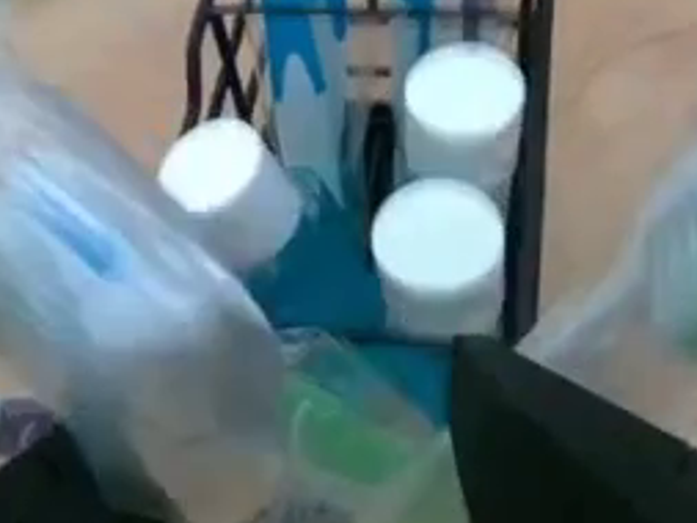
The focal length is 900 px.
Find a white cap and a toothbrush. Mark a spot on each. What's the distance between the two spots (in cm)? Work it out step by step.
White cap: at (221, 177), depth ≈ 16.7 cm
Toothbrush: at (307, 122), depth ≈ 20.2 cm
Difference across the image ≈ 2.3 cm
Depth difference = 20.2 - 16.7 = 3.5 cm
Total distance = √(difference across the image² + depth difference²) = √(2.3² + 3.5²) = 4.2 cm
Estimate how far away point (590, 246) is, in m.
0.259
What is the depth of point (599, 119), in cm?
28.1
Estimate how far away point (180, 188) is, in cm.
16.9
